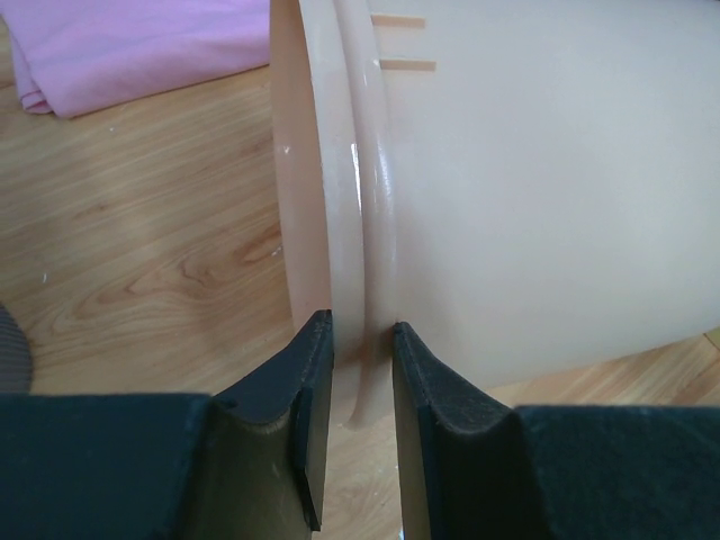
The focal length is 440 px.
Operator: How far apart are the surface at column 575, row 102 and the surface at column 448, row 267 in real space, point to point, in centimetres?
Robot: 7.1 centimetres
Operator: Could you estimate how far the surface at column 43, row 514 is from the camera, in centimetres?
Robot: 2.9 centimetres
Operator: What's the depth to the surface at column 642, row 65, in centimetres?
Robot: 15.7 centimetres
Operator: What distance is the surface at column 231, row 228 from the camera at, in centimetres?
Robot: 34.6 centimetres
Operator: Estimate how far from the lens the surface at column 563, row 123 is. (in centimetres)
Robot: 14.5 centimetres
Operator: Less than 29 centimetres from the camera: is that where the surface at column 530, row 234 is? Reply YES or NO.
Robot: YES
